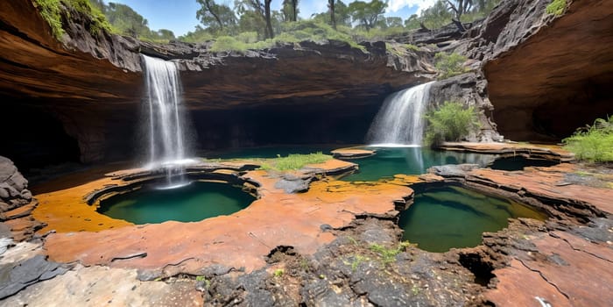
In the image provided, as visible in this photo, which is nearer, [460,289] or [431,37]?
[460,289]

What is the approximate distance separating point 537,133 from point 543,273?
45.8 ft

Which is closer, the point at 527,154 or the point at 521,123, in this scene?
the point at 527,154

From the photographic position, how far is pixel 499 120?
41.8 feet

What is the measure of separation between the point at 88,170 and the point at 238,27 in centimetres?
2337

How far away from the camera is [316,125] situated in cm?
1922

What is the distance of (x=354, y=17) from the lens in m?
29.9

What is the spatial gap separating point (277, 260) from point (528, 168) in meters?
6.31

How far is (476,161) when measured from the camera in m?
6.92

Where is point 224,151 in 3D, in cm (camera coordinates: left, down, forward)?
(513, -14, 1442)

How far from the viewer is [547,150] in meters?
6.72

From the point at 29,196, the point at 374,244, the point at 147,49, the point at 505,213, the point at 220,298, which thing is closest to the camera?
the point at 220,298

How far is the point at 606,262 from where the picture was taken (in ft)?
6.28

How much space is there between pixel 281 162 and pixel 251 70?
5042 mm

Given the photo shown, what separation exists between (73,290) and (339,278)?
2.17 meters

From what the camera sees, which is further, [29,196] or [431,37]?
[431,37]

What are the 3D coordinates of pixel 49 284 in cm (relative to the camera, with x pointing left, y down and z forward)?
(220, 112, 197)

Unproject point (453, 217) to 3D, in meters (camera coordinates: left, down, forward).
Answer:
(-2.31, 1.00, 3.62)

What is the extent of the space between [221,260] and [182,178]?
596cm

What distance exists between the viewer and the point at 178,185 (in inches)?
265

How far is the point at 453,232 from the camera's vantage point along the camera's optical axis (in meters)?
3.15

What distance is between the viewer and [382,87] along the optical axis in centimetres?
1424

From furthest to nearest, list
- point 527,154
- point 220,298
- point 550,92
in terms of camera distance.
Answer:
point 550,92, point 527,154, point 220,298
